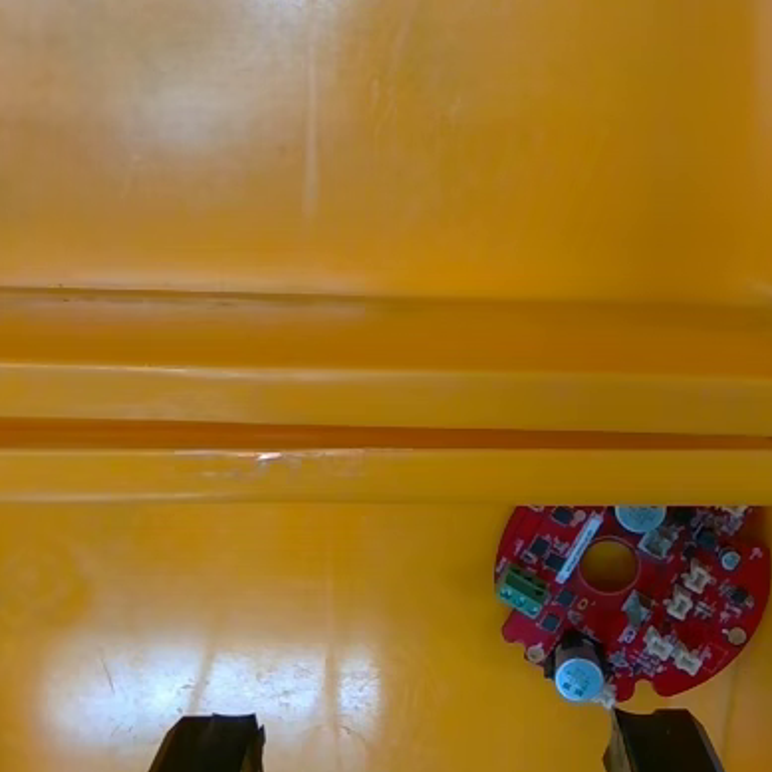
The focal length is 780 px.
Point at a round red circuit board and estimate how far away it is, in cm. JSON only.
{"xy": [683, 602], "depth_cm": 25.7}
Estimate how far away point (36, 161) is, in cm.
23.5
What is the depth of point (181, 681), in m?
0.28
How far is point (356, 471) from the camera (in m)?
0.19
